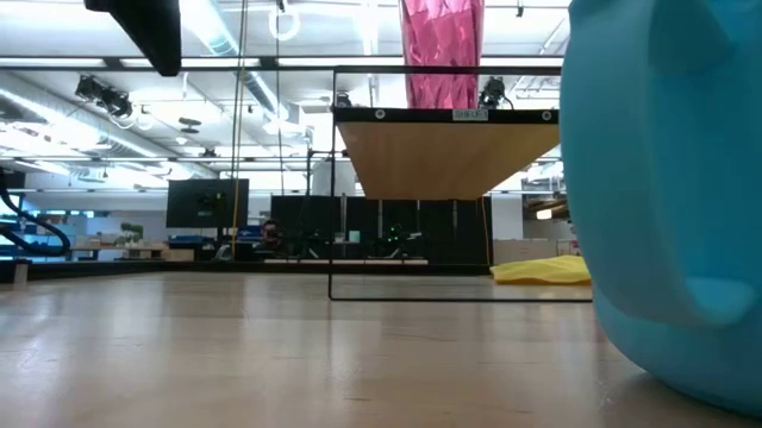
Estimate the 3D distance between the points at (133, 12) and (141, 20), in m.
0.005
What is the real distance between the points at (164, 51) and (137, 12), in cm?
2.5
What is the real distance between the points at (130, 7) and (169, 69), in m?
0.042
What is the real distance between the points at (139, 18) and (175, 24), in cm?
2.0
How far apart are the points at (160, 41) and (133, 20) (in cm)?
1.9
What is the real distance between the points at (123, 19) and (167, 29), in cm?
3.7
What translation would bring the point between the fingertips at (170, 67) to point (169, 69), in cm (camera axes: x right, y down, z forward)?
-0.3, 0.0, 0.4
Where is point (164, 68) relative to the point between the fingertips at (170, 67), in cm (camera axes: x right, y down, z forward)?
-0.6, 0.0, 0.3
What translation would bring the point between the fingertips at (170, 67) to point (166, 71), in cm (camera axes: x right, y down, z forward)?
-0.5, 0.2, 0.4
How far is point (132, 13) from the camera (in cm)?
24.4
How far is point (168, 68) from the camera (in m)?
0.272
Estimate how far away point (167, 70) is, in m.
0.272
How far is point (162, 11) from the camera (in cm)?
24.9
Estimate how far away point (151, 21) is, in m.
0.247
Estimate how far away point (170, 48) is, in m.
0.257
